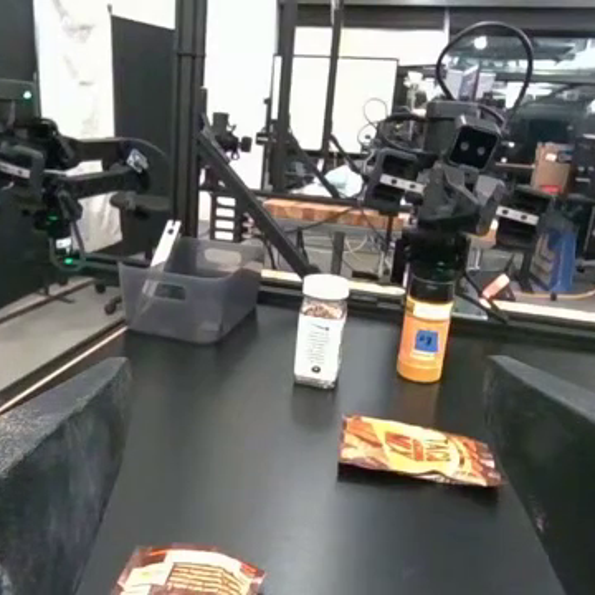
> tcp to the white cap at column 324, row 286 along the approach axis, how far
Approximately 39.4 centimeters
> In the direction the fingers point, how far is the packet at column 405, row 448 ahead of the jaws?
Approximately 25.8 centimeters
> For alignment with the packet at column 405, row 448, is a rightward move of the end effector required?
Yes
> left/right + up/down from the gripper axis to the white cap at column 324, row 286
Right 4.3 centimeters; down 12.2 centimeters
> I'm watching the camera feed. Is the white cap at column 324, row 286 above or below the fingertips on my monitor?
Above
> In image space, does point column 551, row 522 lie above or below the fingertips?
Below
